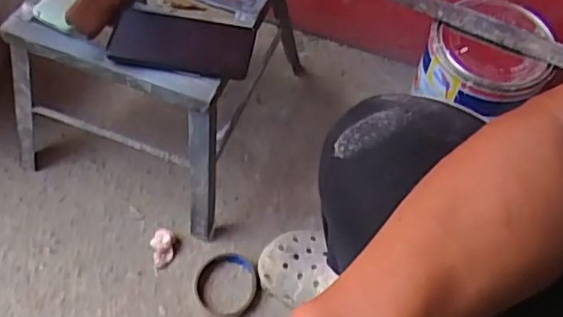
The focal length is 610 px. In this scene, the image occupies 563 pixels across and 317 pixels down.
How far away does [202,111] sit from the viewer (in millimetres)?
691

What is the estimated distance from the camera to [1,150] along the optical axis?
0.904 m

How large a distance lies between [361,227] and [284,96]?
0.616 m

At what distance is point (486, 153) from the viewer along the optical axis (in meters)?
0.341

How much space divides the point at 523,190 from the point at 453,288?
0.068m

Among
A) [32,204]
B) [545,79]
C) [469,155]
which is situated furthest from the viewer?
[32,204]

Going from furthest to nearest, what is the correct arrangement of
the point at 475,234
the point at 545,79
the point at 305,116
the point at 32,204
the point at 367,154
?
the point at 305,116
the point at 32,204
the point at 545,79
the point at 367,154
the point at 475,234

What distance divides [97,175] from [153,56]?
0.930ft

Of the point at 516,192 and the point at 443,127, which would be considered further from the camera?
the point at 443,127

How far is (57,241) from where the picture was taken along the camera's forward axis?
2.748 ft

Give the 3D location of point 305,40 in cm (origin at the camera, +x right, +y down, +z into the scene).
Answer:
(4.2, -21.3, 108.2)

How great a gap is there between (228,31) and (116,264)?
351 millimetres

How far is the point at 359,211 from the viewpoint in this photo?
0.407m

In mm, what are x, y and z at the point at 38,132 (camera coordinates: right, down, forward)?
(-366, -39, 914)

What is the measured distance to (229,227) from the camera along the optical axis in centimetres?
86.8

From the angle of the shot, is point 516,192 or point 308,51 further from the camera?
point 308,51

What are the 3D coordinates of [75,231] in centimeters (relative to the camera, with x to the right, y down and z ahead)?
(-28.4, 10.0, 84.8)

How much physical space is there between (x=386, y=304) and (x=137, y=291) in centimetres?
58.0

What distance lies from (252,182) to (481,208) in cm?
60.8

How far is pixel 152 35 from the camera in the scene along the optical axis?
0.699m

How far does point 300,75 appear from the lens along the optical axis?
102.9cm

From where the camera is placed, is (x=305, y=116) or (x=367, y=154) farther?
(x=305, y=116)

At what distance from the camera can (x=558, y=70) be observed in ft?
2.560
